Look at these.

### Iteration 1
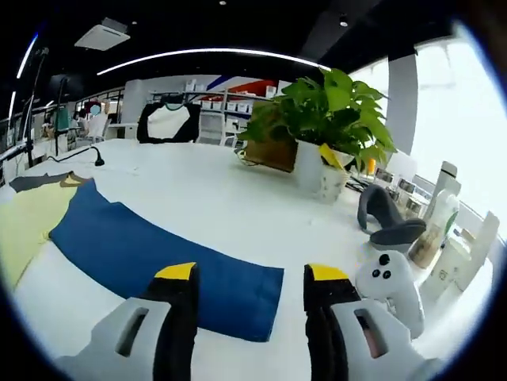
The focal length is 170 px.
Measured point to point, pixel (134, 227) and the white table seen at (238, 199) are 0.199 meters apart.

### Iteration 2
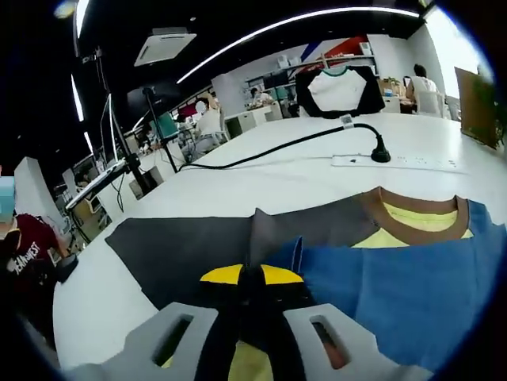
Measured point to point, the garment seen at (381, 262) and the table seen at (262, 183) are 0.206 meters apart.
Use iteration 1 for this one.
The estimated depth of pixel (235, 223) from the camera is 0.248 meters.

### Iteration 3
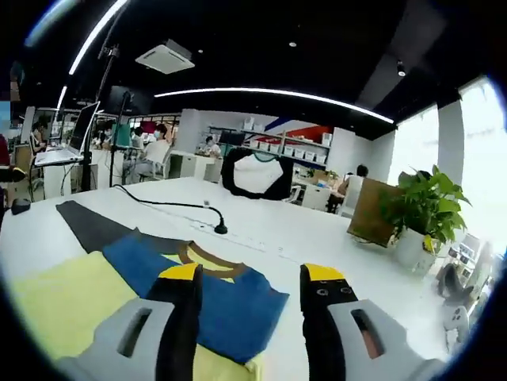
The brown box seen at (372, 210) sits 0.562 meters from the camera.
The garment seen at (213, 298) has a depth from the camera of 0.208 meters.
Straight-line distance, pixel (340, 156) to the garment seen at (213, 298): 5.070 meters.
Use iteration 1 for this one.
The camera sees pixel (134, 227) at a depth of 0.180 meters.

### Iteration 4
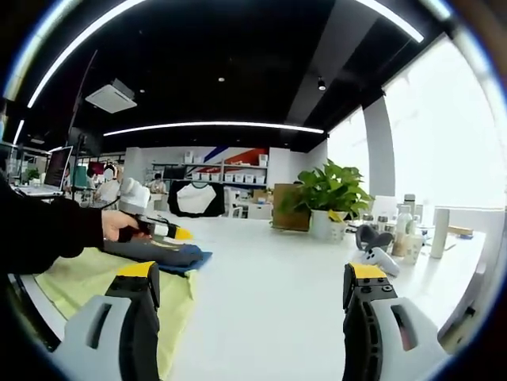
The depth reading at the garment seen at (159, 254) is 0.376 meters.
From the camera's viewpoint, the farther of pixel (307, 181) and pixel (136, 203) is pixel (307, 181).

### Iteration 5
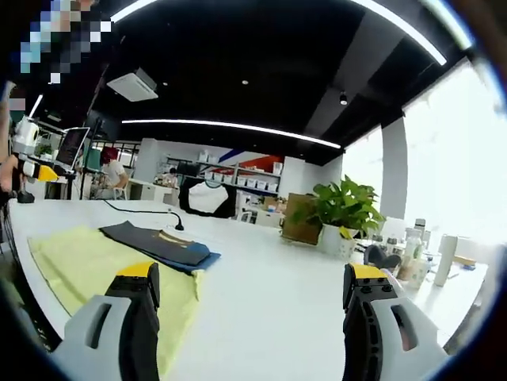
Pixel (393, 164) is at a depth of 1.859 meters.
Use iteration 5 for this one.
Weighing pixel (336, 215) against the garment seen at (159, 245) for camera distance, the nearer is the garment seen at (159, 245).
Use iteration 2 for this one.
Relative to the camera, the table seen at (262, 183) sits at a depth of 0.266 meters.
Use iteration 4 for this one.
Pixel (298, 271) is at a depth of 0.365 meters.
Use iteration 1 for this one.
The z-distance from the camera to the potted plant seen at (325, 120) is 0.341 meters.
